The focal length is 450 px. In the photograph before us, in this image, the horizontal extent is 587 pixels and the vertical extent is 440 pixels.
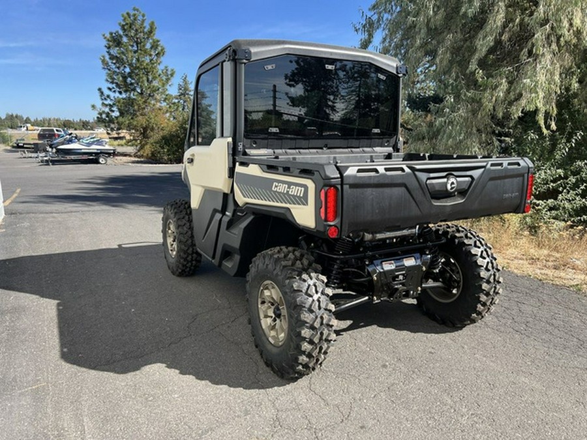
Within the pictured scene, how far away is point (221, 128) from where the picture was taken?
4039 millimetres

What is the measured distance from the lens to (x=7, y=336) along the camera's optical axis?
3959mm

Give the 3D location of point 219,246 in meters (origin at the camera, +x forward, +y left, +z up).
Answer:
(4.20, 0.69, -0.24)

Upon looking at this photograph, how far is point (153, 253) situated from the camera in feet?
22.1

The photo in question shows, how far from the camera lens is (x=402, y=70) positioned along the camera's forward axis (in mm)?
4359

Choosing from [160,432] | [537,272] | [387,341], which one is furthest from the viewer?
[537,272]

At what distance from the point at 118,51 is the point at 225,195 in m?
31.4

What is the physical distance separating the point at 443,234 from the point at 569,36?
20.5 ft

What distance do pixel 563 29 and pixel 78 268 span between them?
8826 millimetres

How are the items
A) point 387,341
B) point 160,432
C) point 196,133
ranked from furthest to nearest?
1. point 196,133
2. point 387,341
3. point 160,432

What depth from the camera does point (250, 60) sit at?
12.0 ft

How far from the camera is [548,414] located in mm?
2812

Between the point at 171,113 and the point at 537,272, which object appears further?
the point at 171,113

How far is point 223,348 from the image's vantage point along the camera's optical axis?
12.2 feet

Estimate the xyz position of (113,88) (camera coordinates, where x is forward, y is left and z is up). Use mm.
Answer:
(31672, 12763, 9278)

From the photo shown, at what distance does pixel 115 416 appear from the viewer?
111 inches

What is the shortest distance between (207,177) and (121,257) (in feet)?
9.49

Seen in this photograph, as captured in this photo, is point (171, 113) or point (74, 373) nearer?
point (74, 373)

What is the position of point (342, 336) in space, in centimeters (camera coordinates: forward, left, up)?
(393, -43, -102)

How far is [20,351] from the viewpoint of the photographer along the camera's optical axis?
145 inches

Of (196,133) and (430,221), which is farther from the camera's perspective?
(196,133)

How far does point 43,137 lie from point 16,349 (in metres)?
45.4

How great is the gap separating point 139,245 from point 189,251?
2.39 meters
